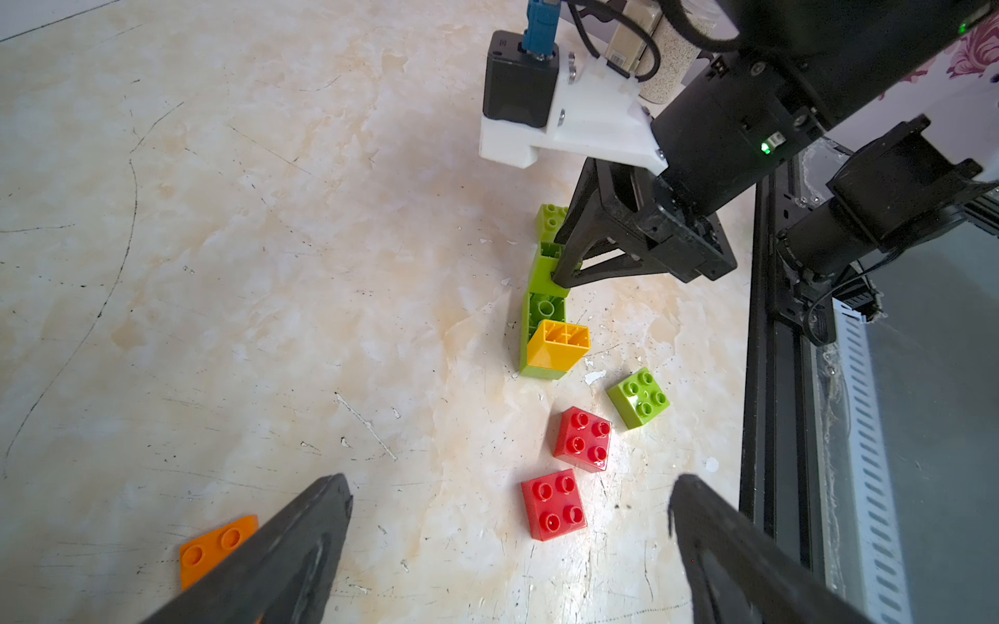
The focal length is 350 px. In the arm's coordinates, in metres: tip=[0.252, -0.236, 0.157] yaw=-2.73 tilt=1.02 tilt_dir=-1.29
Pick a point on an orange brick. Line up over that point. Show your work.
Orange brick: at (216, 545)
Where the gripper would land: (456, 509)
Gap right in the picture ≈ -0.122 m
Gap up in the picture ≈ -0.015 m
Picture right, in the arm's axes = (cos(yaw), sin(yaw)) = (cos(-2.73), sin(-2.73)) = (-0.916, -0.400)
Picture up, in the arm's axes = (-sin(yaw), cos(yaw)) = (0.400, -0.916)
Move = gap right × picture right + gap up × picture up = -0.122 × (-0.916, -0.400) + (-0.015) × (0.400, -0.916) = (0.106, 0.063) m
Target = tip + move = (0.252, -0.236) + (0.106, 0.063) = (0.358, -0.173) m
Distance to move = √(0.106² + 0.063²) = 0.123 m
Lined up before moving (within 0.02 m)? 0.123 ≥ 0.02, so no
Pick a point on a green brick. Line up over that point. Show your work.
Green brick: at (638, 399)
Where the gripper would land: (456, 509)
Gap right in the picture ≈ 0.131 m
Gap up in the picture ≈ 0.067 m
Picture right, in the arm's axes = (cos(yaw), sin(yaw)) = (cos(-2.73), sin(-2.73)) = (-0.916, -0.400)
Picture up, in the arm's axes = (-sin(yaw), cos(yaw)) = (0.400, -0.916)
Move = gap right × picture right + gap up × picture up = 0.131 × (-0.916, -0.400) + 0.067 × (0.400, -0.916) = (-0.093, -0.114) m
Target = tip + move = (0.252, -0.236) + (-0.093, -0.114) = (0.159, -0.350) m
Distance to move = √((-0.093)² + (-0.114)²) = 0.147 m
Lined up before moving (within 0.02 m)? 0.147 ≥ 0.02, so no
